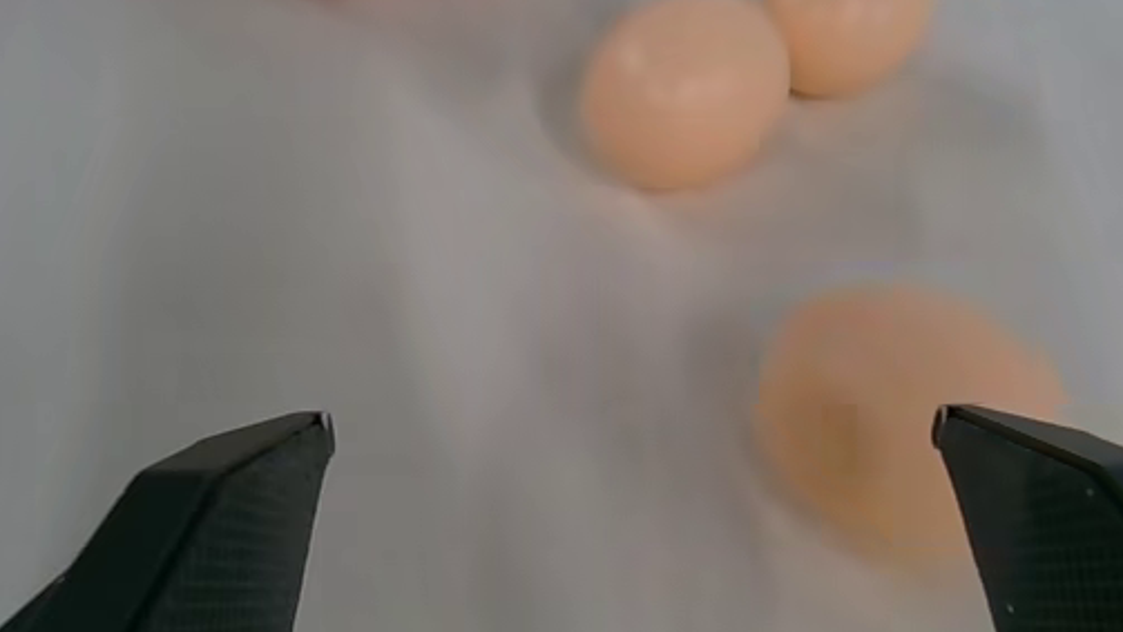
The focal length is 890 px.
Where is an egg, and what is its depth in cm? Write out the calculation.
Pixel: (688, 77)
Edge pixels: (586, 135), (784, 47)
Size in pixels = sqrt((784 - 586)**2 + (135 - 47)**2) = 217 px
Physical size ~ 4.6 cm
Distance = focal length * physical size / size in pixels = 890 * 4.6 / 217 = 18.9 cm
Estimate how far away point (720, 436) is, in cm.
15.7
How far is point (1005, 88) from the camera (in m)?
0.219
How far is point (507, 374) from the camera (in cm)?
16.1
